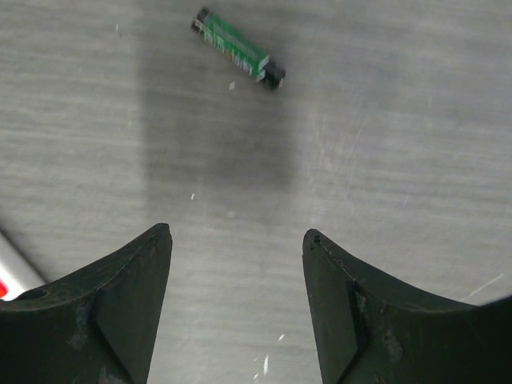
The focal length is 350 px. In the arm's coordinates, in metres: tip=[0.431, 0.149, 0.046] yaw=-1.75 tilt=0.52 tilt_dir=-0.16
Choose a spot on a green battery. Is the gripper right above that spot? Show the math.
Green battery: pixel (219, 34)
Where the gripper would land: (236, 205)
Gap right in the image: about -0.007 m
Gap up in the image: about 0.080 m
Image right, in the arm's axes = (cos(yaw), sin(yaw)) = (cos(-1.75), sin(-1.75)) = (-0.178, -0.984)
Image up, in the arm's axes = (-sin(yaw), cos(yaw)) = (0.984, -0.178)
Move = gap right * image right + gap up * image up = -0.007 * (-0.178, -0.984) + 0.080 * (0.984, -0.178) = (0.080, -0.007) m
Goal = tip + move = (0.431, 0.149) + (0.080, -0.007) = (0.511, 0.142) m
Length of the move = sqrt(0.080^2 + (-0.007)^2) = 0.080 m
Lined up (within 0.02 m)? 0.080 >= 0.02, so no
